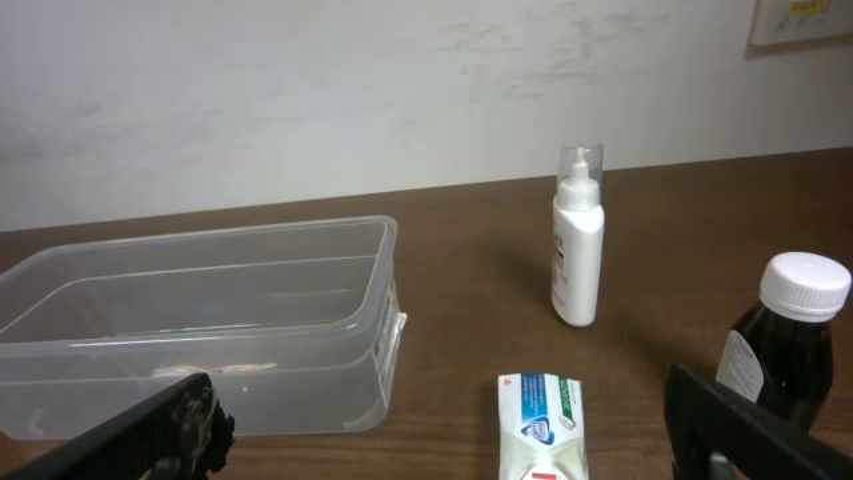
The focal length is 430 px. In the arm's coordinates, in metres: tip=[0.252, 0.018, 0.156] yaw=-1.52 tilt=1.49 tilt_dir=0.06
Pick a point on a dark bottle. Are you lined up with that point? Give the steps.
Dark bottle: pixel (777, 355)
Going straight down, the gripper lands: below the image
Gap right in the image ≈ 0.162 m
Gap up in the image ≈ 0.091 m
Image right, in the arm's axes = (cos(yaw), sin(yaw)) = (cos(-1.52), sin(-1.52)) = (0.051, -0.999)
Image up, in the arm's axes = (-sin(yaw), cos(yaw)) = (0.999, 0.051)
Move = gap right · image right + gap up · image up = 0.162 · (0.051, -0.999) + 0.091 · (0.999, 0.051) = (0.099, -0.157) m
Target = tip + move = (0.252, 0.018) + (0.099, -0.157) = (0.351, -0.139) m
Length of the move = √(0.099² + (-0.157)²) = 0.186 m
Lined up (within 0.02 m)? 0.186 ≥ 0.02, so no
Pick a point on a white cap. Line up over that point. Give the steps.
White cap: pixel (807, 279)
Going straight down, the gripper lands: below the image
Gap right in the image ≈ 0.166 m
Gap up in the image ≈ 0.094 m
Image right, in the arm's axes = (cos(yaw), sin(yaw)) = (cos(-1.52), sin(-1.52)) = (0.051, -0.999)
Image up, in the arm's axes = (-sin(yaw), cos(yaw)) = (0.999, 0.051)
Move = gap right · image right + gap up · image up = 0.166 · (0.051, -0.999) + 0.094 · (0.999, 0.051) = (0.102, -0.161) m
Target = tip + move = (0.252, 0.018) + (0.102, -0.161) = (0.354, -0.143) m
Length of the move = √(0.102² + (-0.161)²) = 0.191 m
Lined up before moving (within 0.02 m)? 0.191 ≥ 0.02, so no
